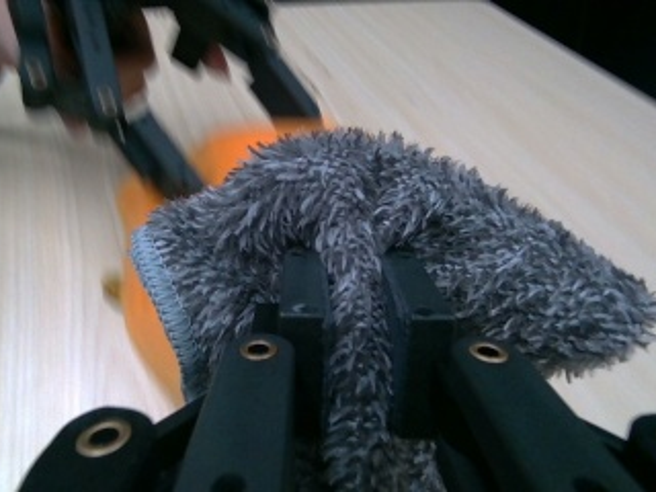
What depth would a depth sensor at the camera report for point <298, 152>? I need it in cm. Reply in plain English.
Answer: The z-distance from the camera to point <298, 152> is 11.0 centimetres.
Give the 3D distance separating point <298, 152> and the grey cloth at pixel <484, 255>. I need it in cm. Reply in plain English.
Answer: In the real scene, point <298, 152> and the grey cloth at pixel <484, 255> are separated by 4.9 centimetres, point to point.
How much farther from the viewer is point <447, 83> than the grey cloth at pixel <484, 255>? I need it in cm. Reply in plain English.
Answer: The camera's distance to point <447, 83> is greater than its distance to the grey cloth at pixel <484, 255> by 34.0 centimetres.
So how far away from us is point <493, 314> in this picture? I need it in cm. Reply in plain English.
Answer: Point <493, 314> appears at a camera distance of 9.3 centimetres.
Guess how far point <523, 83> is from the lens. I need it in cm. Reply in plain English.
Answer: Point <523, 83> appears at a camera distance of 46.1 centimetres.
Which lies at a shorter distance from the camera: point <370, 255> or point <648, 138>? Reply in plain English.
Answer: Between point <370, 255> and point <648, 138>, the one more in the foreground is point <370, 255>.
